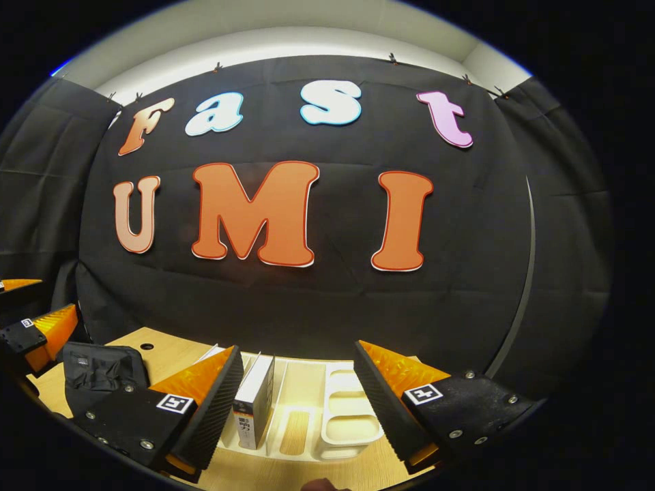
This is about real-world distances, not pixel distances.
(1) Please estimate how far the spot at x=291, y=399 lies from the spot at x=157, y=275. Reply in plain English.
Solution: Estimated: 63.4 centimeters.
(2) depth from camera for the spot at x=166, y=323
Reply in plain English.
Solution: Depth: 62.4 centimeters.
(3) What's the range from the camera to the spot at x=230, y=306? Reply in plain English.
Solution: It's 61.0 centimeters away.
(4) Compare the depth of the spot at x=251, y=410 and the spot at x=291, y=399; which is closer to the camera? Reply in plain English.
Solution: the spot at x=251, y=410
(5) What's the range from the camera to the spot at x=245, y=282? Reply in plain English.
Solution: 59.3 centimeters.
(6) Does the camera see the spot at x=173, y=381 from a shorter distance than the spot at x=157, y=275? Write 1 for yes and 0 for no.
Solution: 1
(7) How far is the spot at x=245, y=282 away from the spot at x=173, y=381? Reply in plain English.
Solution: Around 54.7 centimeters, point to point.
